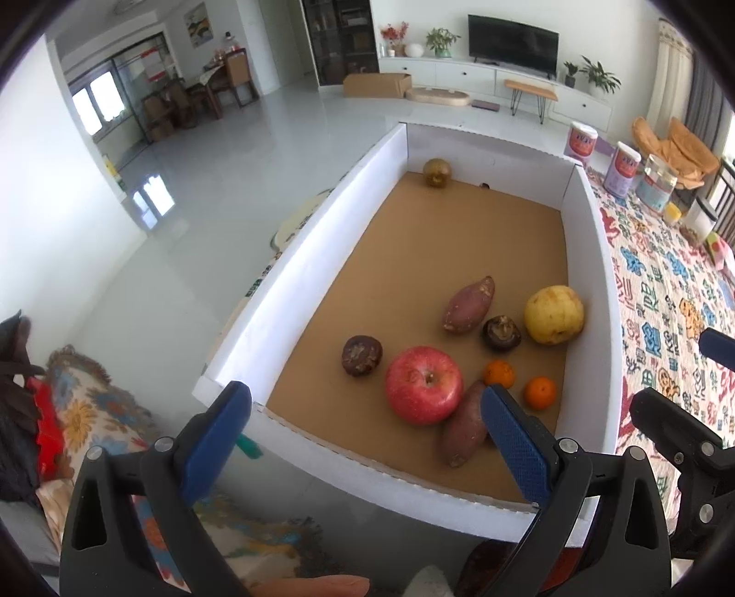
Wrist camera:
Question: Is the red apple too wide to fit between gripper fingers opened all the way to 20 cm? (yes/no)
Answer: no

Question: State whether the yellow pear lies to the right or left of the red apple as seen in the image.
Answer: right

Question: Which way across the photo must the white box at column 295, row 257 be dragged so that it reaches the red apple? Answer right or left.
Answer: right

Question: To reach the yellow pear, does the brownish fruit at column 437, row 171 need to go left or right, judging by the image?
Answer: right

Question: From where the camera sits, is the white box at column 295, row 257 farther or closer than the brownish fruit at column 437, row 171?
Answer: closer

Question: The red apple doesn't move. Which direction in the frame, up or down, does the brownish fruit at column 437, row 171 have to travel to reach it?
Answer: down

Question: Direction in the image for moving the white box at column 295, row 257 to the red apple? Answer up or down.
Answer: down

